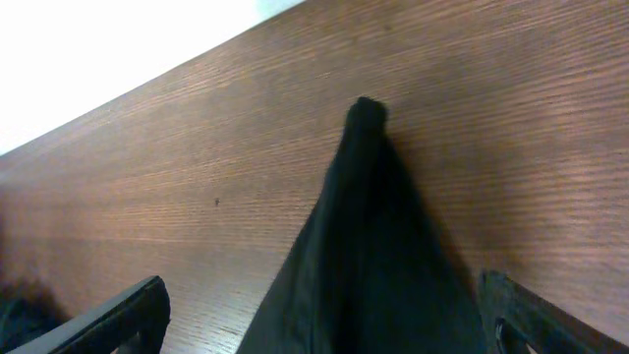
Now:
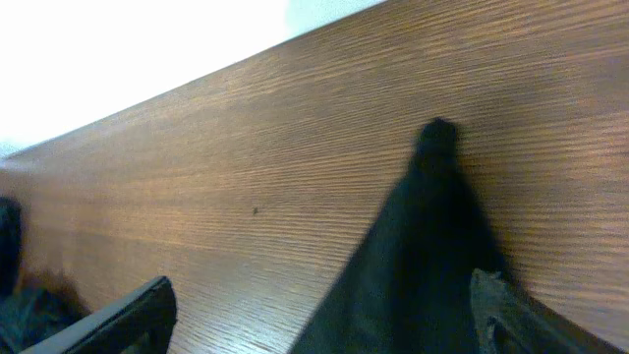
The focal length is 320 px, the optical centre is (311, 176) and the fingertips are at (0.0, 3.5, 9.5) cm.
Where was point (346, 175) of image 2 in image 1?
[296, 160]
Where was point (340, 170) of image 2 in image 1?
[290, 156]
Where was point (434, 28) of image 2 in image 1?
[366, 15]
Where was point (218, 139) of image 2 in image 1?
[180, 134]
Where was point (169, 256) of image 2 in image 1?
[140, 253]
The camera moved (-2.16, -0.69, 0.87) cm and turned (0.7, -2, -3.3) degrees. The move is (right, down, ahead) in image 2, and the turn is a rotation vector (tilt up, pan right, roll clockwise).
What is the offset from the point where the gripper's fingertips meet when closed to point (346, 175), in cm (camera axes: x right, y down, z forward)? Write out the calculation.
Same point in image 1: (296, 160)
Lens distortion: small
Corrected for the turn = (296, 160) rotated by (-0.7, 2, 3.3) degrees = (308, 163)
Shift in x = 308 - 346 = -38 px
Pixels from centre = 308 - 311 = -3 px
Depth = (focal length * move right - pixels from centre * move ahead) / shift = (320 * (-2.16) - (-3) * 0.87) / (-38) = (-691.2 - (-2.61)) / (-38) = -688.59 / (-38) = 18.1 cm
Right of the camera = (x - centre x) * depth / focal length = (346 - 311) * 18.1 / 320 = 2.0 cm
Down from the camera = (y - centre y) * depth / focal length = (175 - 176) * 18.1 / 320 = -0.1 cm
From the fingertips = (right, down, depth) - fingertips = (2.0, -0.1, 18.1) - (0.0, 3.5, 9.5) = (2.0, -3.6, 8.6) cm
Would closing now pinch that exact spot? no
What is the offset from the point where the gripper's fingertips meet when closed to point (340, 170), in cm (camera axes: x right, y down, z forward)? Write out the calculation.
Same point in image 1: (290, 156)
Lens distortion: small
Corrected for the turn = (290, 156) rotated by (-0.7, 2, 3.3) degrees = (302, 159)
Shift in x = 302 - 340 = -38 px
Pixels from centre = 302 - 311 = -9 px
Depth = (focal length * move right - pixels from centre * move ahead) / shift = (320 * (-2.16) - (-9) * 0.87) / (-38) = (-691.2 - (-7.83)) / (-38) = -683.37 / (-38) = 18.0 cm
Right of the camera = (x - centre x) * depth / focal length = (340 - 311) * 18.0 / 320 = 1.6 cm
Down from the camera = (y - centre y) * depth / focal length = (170 - 176) * 18.0 / 320 = -0.3 cm
From the fingertips = (right, down, depth) - fingertips = (1.6, -0.3, 18.0) - (0.0, 3.5, 9.5) = (1.6, -3.8, 8.5) cm
Would closing now pinch that exact spot? no
